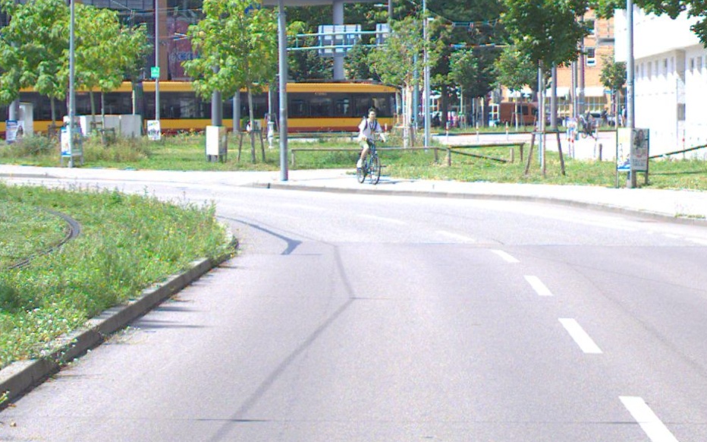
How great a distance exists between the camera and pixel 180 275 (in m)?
22.2

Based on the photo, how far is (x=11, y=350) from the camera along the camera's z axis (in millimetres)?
14716

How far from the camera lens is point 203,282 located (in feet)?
75.1

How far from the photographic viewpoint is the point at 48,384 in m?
14.2

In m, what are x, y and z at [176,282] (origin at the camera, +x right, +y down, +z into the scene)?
(-1.47, 0.51, 21.58)

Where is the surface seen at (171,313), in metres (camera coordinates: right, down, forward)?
(-1.34, 0.67, 19.18)

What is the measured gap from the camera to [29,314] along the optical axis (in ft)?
55.0

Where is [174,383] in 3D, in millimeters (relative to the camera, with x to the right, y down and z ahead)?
(-988, 887, 14447)

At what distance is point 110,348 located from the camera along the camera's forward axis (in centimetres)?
1577

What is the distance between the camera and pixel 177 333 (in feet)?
58.6

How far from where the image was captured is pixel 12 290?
19721 mm

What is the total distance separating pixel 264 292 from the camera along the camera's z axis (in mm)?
21935
